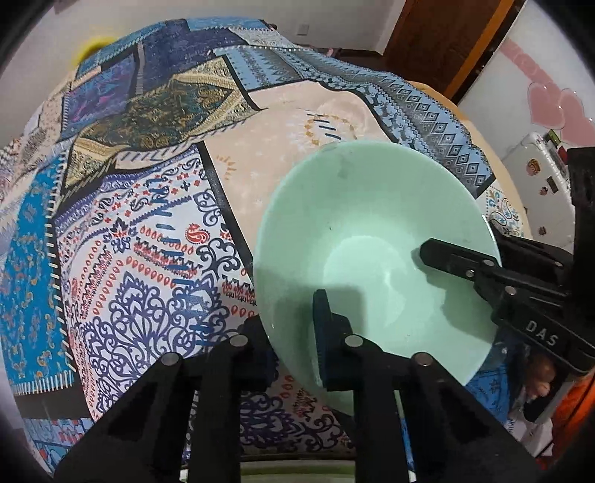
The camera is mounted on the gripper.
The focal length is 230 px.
the depth at the point at (x=310, y=184)? I need it in millimeters. -> around 116 mm
the depth at the point at (x=263, y=248)? I need it in millimeters. -> around 93 mm
the depth at the point at (x=192, y=260)? I need it in millimeters. -> around 128 mm
